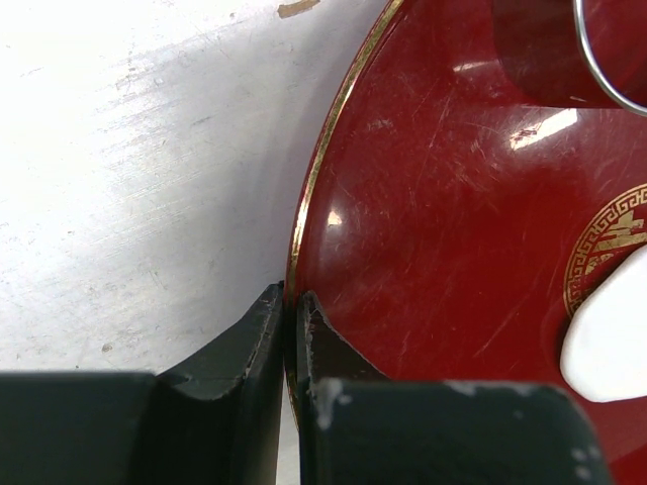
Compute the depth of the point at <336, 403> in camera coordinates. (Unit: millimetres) 32 millimeters
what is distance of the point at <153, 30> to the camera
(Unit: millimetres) 120 millimeters
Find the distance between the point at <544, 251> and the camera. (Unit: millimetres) 168 millimeters
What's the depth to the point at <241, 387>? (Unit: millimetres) 67 millimeters
